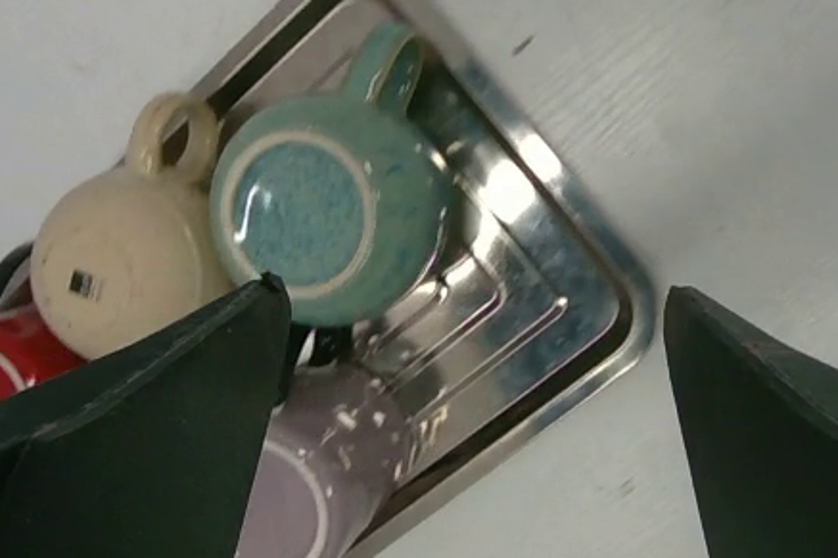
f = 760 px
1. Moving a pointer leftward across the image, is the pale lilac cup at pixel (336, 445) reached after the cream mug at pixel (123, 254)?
no
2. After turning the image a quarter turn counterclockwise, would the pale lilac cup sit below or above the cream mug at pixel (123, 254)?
above
